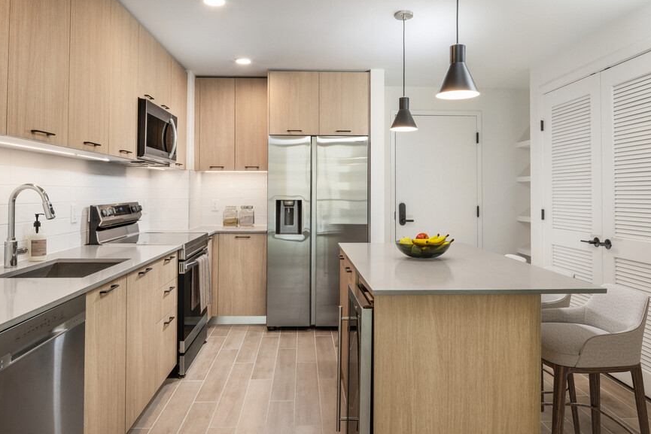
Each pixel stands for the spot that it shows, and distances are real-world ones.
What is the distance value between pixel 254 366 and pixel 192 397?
0.57m

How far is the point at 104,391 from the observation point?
5.75 feet

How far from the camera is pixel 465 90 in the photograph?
200 cm

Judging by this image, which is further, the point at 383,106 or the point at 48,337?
the point at 383,106

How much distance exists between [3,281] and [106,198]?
1.50 metres

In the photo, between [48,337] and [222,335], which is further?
[222,335]

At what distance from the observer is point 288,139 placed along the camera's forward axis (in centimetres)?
386

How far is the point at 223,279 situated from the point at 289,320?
754 millimetres

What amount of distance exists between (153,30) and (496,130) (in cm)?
362

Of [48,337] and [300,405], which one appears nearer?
[48,337]

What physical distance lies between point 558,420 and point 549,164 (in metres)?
2.55

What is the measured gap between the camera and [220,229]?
159 inches

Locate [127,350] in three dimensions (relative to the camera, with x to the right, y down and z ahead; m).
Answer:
(-0.97, 0.66, 2.00)

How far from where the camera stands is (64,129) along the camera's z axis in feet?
6.45

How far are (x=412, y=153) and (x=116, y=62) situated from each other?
3098 mm

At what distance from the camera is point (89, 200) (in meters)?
2.78

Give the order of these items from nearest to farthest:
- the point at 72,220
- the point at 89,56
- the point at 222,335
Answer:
the point at 89,56 → the point at 72,220 → the point at 222,335

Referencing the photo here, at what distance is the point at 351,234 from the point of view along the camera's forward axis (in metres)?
3.91

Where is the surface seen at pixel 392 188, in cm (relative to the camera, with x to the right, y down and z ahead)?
(75, -32, 458)

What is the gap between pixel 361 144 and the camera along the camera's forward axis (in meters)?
3.91

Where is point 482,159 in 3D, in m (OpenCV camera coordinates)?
(1.78, -0.65, 4.64)

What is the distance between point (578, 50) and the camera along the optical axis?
3.27m

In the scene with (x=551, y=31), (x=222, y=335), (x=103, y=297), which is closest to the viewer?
(x=103, y=297)
